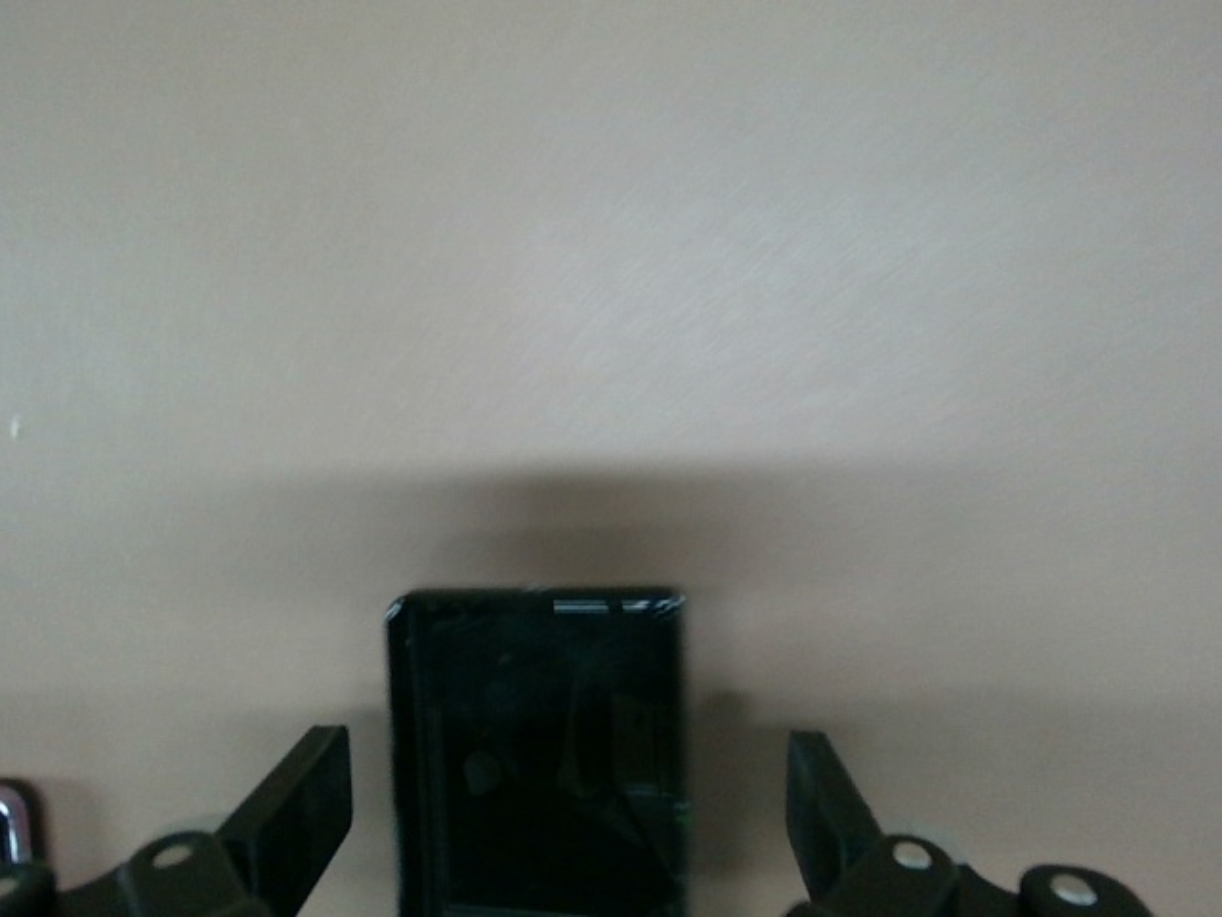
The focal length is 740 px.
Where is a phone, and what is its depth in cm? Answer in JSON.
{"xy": [541, 788], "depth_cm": 17.2}
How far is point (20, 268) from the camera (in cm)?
18.1
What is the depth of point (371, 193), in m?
0.174
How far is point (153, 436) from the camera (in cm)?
18.2
